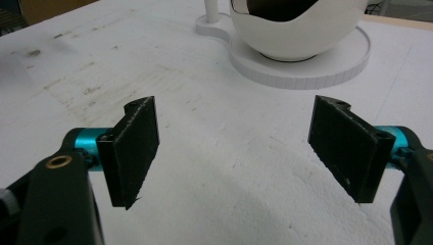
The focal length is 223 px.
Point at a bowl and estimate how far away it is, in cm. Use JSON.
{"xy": [298, 30], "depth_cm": 19.3}
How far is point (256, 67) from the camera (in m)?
0.25
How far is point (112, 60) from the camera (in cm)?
32.9
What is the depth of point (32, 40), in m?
0.44
